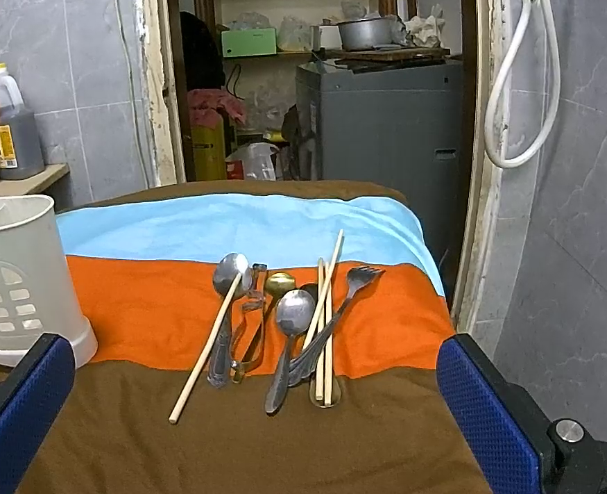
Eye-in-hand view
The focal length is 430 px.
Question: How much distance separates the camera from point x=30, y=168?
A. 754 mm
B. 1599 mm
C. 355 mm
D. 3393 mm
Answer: A.

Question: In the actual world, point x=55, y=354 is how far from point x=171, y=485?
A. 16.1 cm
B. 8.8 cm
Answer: A.

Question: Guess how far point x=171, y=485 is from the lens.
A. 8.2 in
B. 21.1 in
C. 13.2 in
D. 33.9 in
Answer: A.

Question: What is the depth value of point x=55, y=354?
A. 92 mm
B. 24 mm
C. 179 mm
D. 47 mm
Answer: A.

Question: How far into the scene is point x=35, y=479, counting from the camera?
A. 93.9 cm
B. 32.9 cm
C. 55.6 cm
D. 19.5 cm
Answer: D.

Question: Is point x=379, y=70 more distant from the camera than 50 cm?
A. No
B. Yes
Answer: B.

